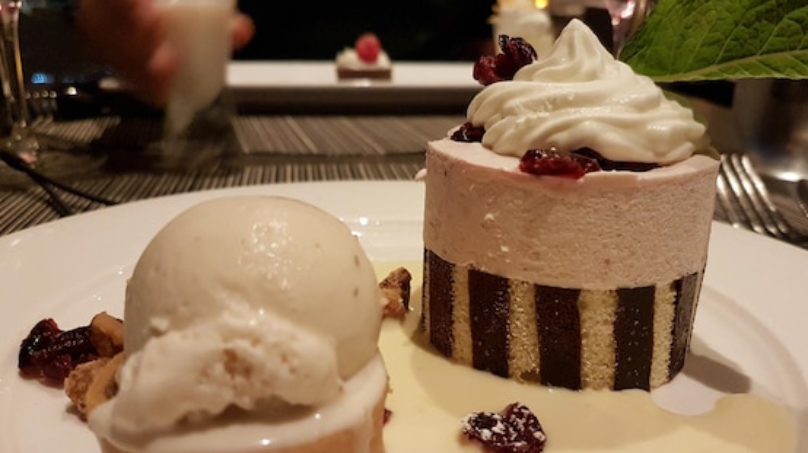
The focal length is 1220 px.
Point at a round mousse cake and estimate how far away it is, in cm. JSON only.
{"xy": [569, 227], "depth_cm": 30.6}
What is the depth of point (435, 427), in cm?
29.5
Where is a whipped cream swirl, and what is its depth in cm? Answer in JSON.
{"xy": [587, 108], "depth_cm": 30.3}
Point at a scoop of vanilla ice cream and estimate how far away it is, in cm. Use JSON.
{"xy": [244, 313], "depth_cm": 24.6}
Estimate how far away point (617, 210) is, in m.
0.304
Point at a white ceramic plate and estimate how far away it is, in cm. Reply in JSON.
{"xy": [347, 93], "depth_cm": 55.8}
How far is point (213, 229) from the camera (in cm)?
25.7
